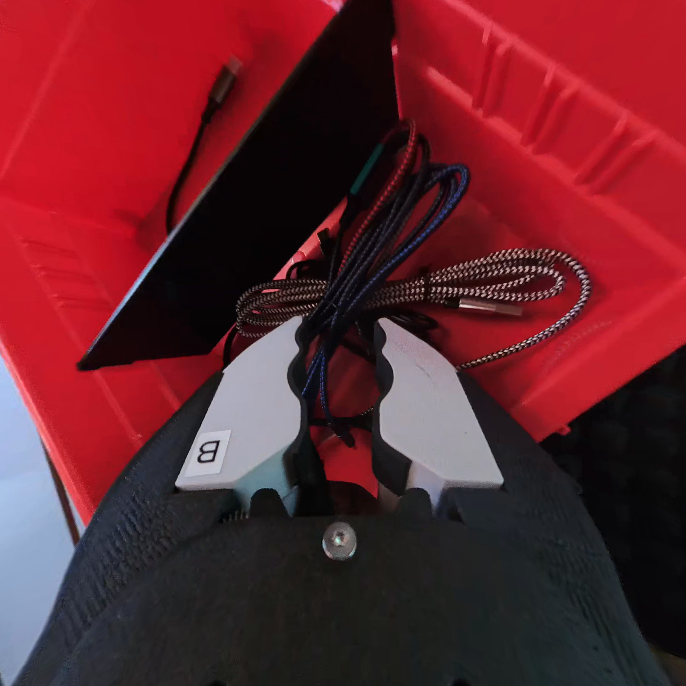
Is the spot at pixel (462,398) in excess of 5 centimeters from the lens?
=> Yes.
What's the distance from my viewpoint to the spot at pixel (260,45)?
=> Approximately 19.8 centimeters.
I'd like the distance from the camera to the spot at pixel (4,644).
=> Somewhere near 30.9 centimeters.
Given the spot at pixel (220,49) and the spot at pixel (459,480), return the one closer to the camera.
=> The spot at pixel (459,480).
